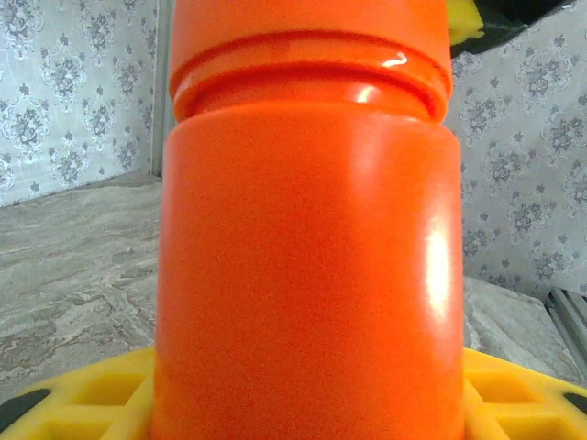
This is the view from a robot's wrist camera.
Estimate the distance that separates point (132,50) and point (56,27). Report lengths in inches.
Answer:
5.3 in.
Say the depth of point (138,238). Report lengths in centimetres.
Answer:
45.5 cm.
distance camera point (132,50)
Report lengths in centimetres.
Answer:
58.8 cm.
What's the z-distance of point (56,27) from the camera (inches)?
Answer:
18.3 in.
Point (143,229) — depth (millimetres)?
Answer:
480 mm.
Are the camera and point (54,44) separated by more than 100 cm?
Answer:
Nope.
